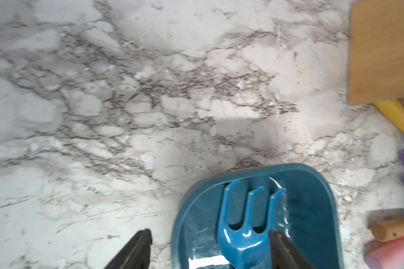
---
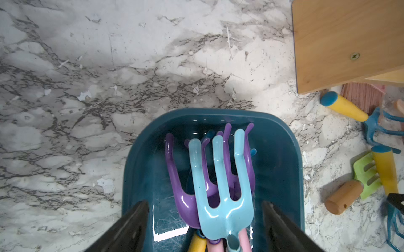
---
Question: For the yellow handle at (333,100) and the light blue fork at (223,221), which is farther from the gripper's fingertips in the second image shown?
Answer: the yellow handle

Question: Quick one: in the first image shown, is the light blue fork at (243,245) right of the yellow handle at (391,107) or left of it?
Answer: left

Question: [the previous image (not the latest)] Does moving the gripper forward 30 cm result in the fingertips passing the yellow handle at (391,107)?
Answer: yep

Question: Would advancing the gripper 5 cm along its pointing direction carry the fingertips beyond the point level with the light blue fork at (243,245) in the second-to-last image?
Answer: nope

